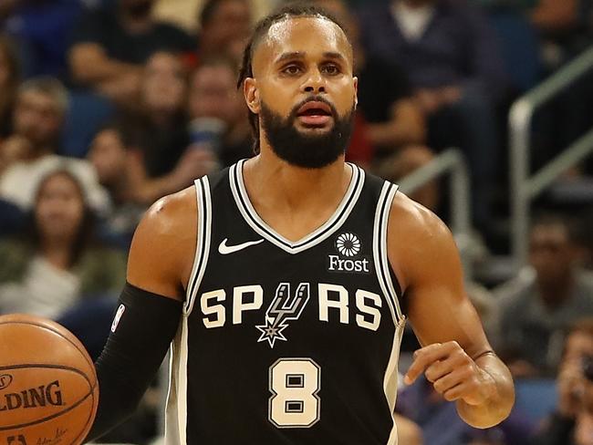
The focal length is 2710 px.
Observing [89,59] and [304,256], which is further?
[89,59]

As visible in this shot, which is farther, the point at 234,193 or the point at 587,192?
the point at 587,192

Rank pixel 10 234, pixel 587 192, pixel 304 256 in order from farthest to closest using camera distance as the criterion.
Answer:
1. pixel 587 192
2. pixel 10 234
3. pixel 304 256

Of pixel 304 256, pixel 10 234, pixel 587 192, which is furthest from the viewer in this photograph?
pixel 587 192

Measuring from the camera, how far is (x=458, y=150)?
55.0 feet

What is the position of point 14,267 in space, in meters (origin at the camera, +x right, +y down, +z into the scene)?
(-1.47, 0.23, 14.09)

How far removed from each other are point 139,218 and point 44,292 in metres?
1.32

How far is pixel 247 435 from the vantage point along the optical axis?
22.6 feet

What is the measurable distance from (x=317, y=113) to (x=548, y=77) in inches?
463

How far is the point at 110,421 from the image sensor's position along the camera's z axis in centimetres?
724

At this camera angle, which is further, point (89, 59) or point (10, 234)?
point (89, 59)

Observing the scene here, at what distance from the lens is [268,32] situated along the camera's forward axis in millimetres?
7246

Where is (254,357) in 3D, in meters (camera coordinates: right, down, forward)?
(-0.11, 0.35, 6.93)

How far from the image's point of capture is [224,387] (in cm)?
696

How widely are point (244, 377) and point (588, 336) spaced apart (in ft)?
17.8

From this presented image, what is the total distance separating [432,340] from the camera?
720 centimetres

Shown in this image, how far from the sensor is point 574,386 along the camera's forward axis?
1136 centimetres

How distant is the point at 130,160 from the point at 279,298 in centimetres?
930

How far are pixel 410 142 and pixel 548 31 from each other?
8.71ft

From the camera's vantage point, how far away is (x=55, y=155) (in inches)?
628

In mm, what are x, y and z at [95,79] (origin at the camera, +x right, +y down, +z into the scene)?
(-1365, -969, 18391)

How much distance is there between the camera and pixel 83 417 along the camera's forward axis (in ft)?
22.3

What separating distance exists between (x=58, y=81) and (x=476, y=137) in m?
3.10
